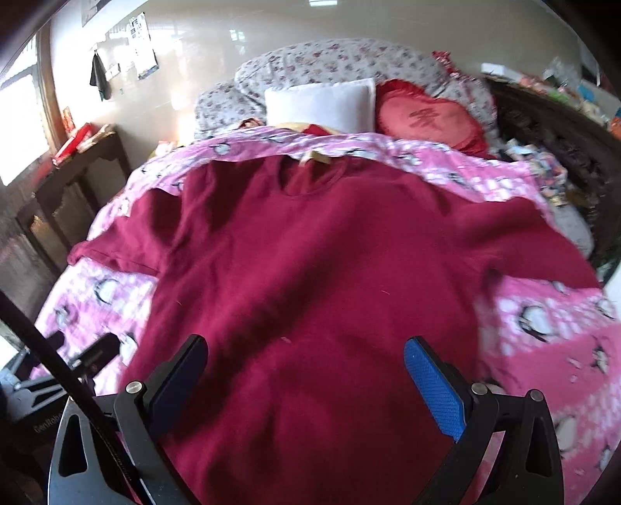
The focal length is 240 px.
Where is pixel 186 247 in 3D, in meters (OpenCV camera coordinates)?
(-0.149, -0.025, 0.271)

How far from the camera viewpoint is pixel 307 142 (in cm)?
46.2

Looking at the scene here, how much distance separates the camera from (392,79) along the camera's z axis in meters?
0.651

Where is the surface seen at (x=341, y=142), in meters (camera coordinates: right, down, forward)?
(0.075, -0.265, 0.453)

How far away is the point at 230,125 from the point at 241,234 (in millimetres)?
818

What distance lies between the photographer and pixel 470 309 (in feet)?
0.571

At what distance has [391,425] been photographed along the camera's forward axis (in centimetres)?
13.2

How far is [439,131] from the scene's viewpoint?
591mm

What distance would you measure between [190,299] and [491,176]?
1.741 feet

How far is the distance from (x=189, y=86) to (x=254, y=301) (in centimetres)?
148.8

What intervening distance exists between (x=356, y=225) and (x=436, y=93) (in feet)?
2.946

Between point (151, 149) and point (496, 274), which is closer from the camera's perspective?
point (496, 274)

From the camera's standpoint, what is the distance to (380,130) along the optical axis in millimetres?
721

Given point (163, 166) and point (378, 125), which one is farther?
point (378, 125)

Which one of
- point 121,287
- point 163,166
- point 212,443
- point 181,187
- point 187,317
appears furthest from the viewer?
point 163,166

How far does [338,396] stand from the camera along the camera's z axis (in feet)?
0.498

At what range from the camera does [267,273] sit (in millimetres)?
225
